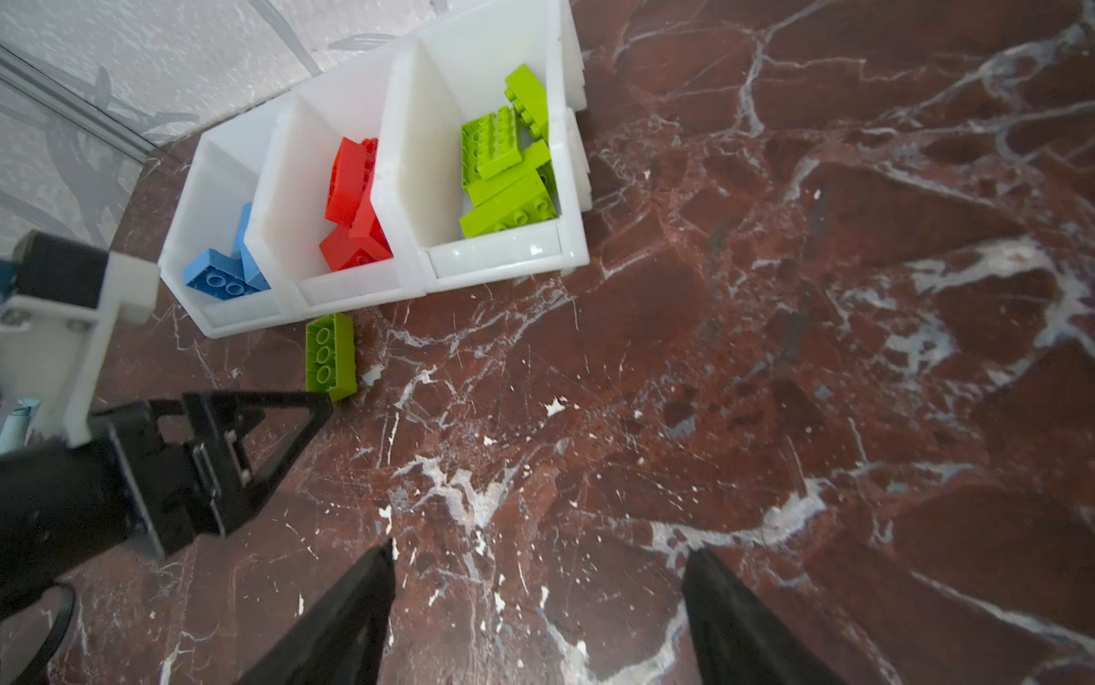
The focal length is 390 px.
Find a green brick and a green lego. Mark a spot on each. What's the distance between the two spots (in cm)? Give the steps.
Green brick: at (526, 93), depth ≈ 29.0 cm
Green lego: at (328, 348), depth ≈ 31.1 cm
Difference across the image ≈ 24.0 cm
Depth difference = 31.1 - 29.0 = 2.1 cm
Total distance = sqrt(difference across the image^2 + depth difference^2) = sqrt(24.0^2 + 2.1^2) = 24.1 cm
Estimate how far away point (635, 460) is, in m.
0.221
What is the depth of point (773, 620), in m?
0.068
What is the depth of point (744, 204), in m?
0.241
